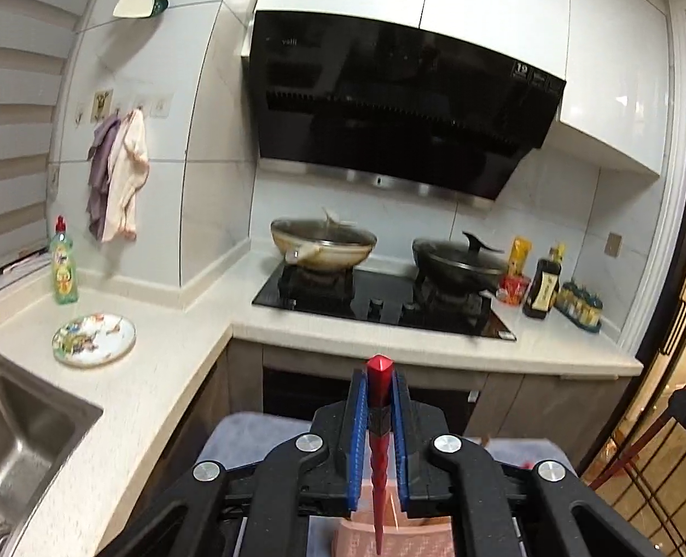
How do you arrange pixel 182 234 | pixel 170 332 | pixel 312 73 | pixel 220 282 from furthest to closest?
pixel 220 282
pixel 312 73
pixel 182 234
pixel 170 332

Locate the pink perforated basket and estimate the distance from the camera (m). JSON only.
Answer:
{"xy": [411, 553], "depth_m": 0.279}

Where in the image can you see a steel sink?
[6, 439]

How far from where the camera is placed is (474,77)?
2.457 feet

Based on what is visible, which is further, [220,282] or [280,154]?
[280,154]

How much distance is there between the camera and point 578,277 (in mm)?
1263

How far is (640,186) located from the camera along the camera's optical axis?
0.879 meters

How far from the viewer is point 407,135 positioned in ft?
3.355

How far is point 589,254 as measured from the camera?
119.6 cm

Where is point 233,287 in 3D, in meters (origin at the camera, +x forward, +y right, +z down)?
(0.957, -0.322, 0.025)

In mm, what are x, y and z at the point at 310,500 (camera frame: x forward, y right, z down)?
(65, -9, 51)

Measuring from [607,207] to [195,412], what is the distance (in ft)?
5.278

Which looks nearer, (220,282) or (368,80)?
(368,80)

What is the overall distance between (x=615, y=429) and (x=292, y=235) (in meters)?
1.400

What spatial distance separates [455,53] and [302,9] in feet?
1.398

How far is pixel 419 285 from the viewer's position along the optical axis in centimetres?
116.4

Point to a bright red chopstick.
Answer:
(378,482)

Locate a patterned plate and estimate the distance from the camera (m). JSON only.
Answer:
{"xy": [94, 340], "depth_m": 0.550}

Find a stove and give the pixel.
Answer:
(383, 302)

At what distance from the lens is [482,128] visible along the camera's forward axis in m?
0.851

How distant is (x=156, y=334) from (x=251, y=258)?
0.608 m

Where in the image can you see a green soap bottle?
(64,264)

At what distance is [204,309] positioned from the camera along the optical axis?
2.619 ft
